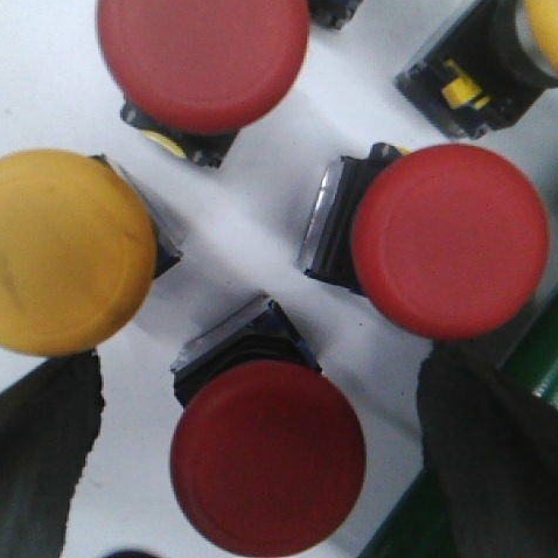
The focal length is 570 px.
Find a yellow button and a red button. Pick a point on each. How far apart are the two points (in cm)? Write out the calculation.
Yellow button: pixel (48, 243), depth ≈ 10.3 cm
Red button: pixel (269, 459), depth ≈ 10.9 cm
Gap in the image plane ≈ 5.7 cm
Depth gap = 10.9 − 10.3 = 0.6 cm
Total distance = √(gap in the image plane² + depth gap²) = √(5.7² + 0.6²) = 5.7 cm
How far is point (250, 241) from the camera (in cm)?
18.0
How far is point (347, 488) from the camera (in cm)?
11.0
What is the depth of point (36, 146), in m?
0.172
